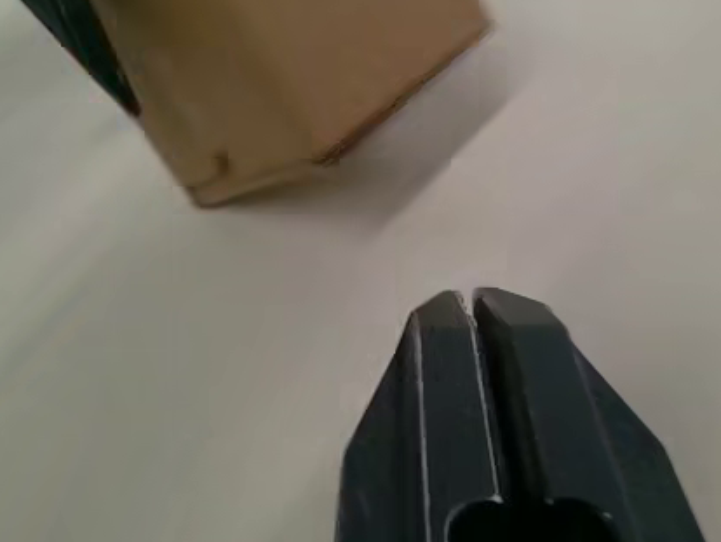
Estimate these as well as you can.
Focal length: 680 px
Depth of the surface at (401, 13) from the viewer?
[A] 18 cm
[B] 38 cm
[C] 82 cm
A
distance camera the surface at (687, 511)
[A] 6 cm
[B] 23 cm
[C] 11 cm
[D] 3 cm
A
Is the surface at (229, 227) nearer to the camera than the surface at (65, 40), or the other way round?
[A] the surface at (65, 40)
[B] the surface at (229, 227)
A
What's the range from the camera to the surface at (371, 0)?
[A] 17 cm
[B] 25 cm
A
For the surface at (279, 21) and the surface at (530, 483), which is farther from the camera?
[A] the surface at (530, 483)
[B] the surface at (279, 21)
B
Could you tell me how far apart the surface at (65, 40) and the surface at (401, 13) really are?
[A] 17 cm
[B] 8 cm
B
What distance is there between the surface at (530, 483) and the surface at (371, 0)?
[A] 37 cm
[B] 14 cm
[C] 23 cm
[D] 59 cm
B
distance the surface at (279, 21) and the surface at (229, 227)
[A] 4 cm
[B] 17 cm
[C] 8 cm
C
